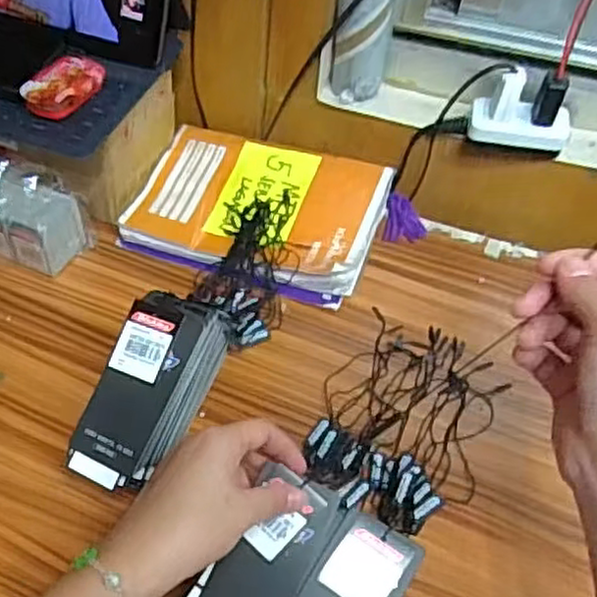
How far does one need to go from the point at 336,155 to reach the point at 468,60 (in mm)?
127

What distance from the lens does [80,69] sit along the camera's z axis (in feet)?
1.834

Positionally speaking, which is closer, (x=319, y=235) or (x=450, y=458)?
(x=450, y=458)

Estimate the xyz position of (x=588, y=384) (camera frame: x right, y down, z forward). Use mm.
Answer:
(127, 41, 346)

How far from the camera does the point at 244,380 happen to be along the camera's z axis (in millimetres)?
531

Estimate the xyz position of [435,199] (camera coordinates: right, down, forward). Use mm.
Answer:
(113, -82, 671)

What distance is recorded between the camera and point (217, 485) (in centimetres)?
36.1

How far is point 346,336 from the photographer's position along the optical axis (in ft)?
1.864

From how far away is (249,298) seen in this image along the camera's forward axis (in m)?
0.572

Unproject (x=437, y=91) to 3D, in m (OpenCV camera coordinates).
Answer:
(0.109, -0.171, 0.660)

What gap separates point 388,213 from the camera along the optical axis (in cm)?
65.7

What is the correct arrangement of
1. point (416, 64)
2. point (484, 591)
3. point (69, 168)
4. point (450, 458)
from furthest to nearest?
point (416, 64), point (69, 168), point (450, 458), point (484, 591)

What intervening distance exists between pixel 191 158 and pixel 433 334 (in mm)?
270

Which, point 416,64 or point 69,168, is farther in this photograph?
point 416,64

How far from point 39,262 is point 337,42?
0.305m

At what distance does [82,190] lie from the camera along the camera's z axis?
58.9cm

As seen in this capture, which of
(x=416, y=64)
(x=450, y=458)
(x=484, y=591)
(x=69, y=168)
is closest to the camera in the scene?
(x=484, y=591)

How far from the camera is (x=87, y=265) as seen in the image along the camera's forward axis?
23.45 inches

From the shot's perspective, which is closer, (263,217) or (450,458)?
(450,458)

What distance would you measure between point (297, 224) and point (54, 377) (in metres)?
0.245

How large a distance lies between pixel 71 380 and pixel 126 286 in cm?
10.3

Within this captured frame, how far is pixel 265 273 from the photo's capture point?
0.584 meters

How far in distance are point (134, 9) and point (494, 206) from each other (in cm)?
34.2
